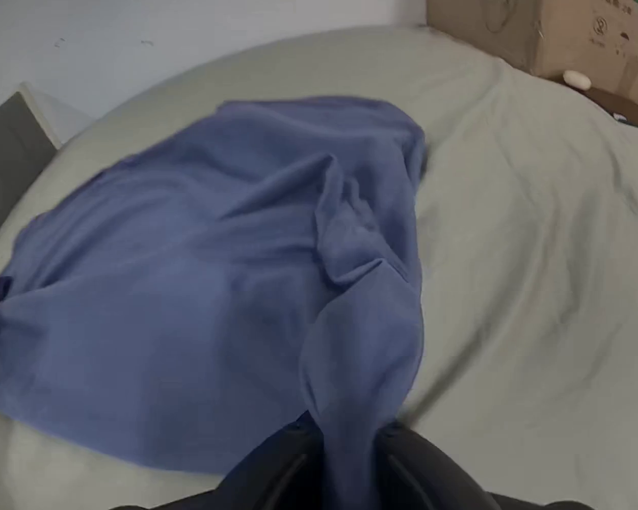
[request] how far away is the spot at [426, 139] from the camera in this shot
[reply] 9.0 inches or so.
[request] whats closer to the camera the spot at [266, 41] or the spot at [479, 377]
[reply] The spot at [479, 377] is closest.
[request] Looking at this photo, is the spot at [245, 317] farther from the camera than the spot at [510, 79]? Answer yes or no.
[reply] no
